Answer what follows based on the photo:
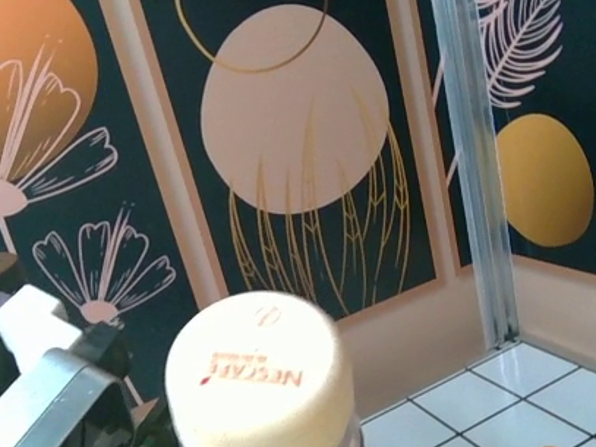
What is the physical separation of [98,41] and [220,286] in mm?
315

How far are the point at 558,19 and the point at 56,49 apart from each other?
55.3 centimetres

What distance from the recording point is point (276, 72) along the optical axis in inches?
28.42

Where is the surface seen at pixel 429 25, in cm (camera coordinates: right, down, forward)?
(17.3, -25.9, 79.8)

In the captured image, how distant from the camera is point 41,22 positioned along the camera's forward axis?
23.78 inches

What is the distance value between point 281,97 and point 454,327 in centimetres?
43.6

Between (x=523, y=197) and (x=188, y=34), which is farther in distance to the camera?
(x=523, y=197)

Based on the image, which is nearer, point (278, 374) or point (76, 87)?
point (278, 374)

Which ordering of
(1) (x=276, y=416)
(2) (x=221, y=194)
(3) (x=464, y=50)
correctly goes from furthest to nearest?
1. (3) (x=464, y=50)
2. (2) (x=221, y=194)
3. (1) (x=276, y=416)

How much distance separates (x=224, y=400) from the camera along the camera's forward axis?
9.5 cm

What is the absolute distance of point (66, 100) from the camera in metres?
0.624

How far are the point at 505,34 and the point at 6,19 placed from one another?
1.906ft

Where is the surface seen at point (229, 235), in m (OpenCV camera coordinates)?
(-0.087, 0.015, 0.723)

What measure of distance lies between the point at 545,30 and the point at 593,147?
0.146 meters

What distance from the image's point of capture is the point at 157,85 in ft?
2.177

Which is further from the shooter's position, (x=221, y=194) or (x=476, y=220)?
(x=476, y=220)

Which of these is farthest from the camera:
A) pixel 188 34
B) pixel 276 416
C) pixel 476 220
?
pixel 476 220

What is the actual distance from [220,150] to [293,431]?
632 mm

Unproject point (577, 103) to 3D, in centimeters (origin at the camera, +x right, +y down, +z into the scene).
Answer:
(31.9, -13.6, 69.4)

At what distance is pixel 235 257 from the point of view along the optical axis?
0.731 metres

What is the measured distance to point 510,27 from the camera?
0.746 m

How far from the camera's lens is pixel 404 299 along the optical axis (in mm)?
845

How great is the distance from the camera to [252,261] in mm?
741
